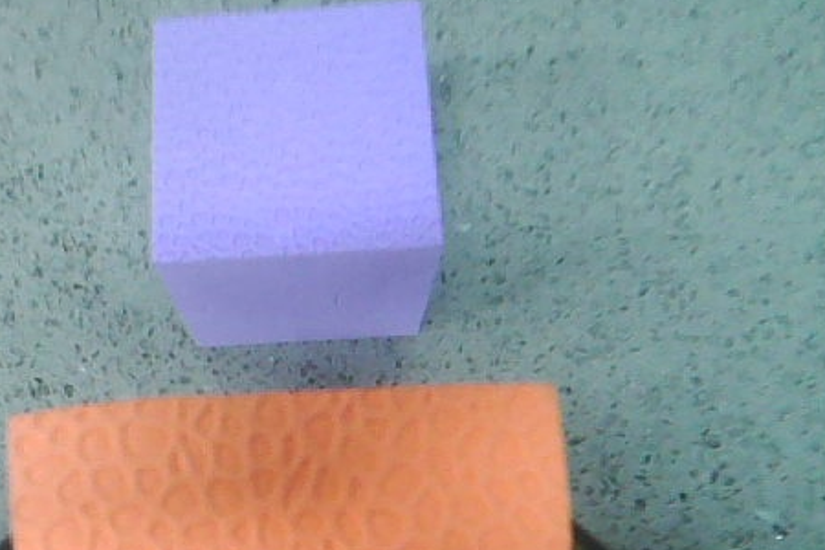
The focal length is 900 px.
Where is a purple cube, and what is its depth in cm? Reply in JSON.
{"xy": [297, 215], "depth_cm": 18.4}
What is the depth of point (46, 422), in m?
0.10
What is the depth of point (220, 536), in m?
0.10
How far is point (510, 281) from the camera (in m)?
0.24
